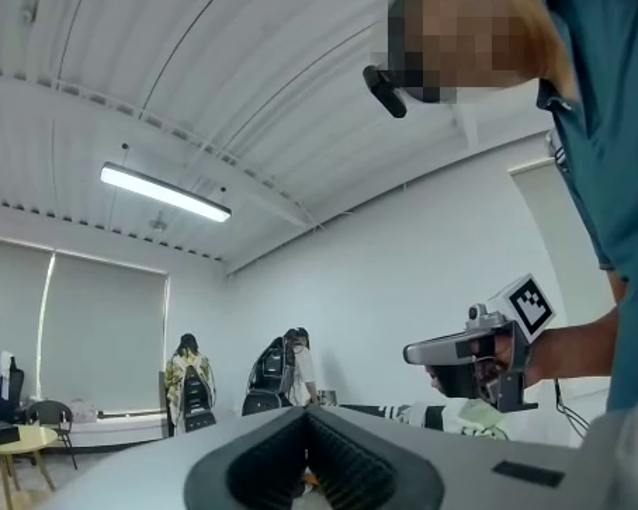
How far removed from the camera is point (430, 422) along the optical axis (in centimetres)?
117.2

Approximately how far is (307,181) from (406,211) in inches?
41.53

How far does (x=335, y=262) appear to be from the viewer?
2.430 meters

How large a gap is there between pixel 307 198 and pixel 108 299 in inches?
117.84

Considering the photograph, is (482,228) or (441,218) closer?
(482,228)

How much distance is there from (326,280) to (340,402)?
4.392 feet

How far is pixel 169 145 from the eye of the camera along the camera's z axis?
1419mm

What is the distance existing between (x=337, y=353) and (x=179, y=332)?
2.430 m

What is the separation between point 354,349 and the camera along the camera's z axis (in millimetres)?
1937

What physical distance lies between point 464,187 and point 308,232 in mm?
1840

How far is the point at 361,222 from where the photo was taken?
2382mm

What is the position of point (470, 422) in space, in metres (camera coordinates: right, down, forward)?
(0.989, 0.984, 0.925)

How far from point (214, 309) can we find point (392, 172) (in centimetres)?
326.7

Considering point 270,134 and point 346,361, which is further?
point 346,361

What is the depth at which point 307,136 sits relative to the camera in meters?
1.757

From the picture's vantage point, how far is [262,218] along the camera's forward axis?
105.47 inches

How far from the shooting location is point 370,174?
2221 millimetres

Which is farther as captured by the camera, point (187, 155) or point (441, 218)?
point (441, 218)

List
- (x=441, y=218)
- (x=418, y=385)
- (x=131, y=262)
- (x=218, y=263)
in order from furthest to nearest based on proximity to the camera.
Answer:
(x=218, y=263) → (x=131, y=262) → (x=441, y=218) → (x=418, y=385)

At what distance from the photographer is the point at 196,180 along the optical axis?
1.921m

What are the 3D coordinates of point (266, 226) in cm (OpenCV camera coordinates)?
(-71.1, -39.6, 286.9)

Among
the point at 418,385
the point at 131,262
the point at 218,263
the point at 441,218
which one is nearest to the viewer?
the point at 418,385

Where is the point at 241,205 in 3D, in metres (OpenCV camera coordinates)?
(-0.894, -0.595, 2.400)
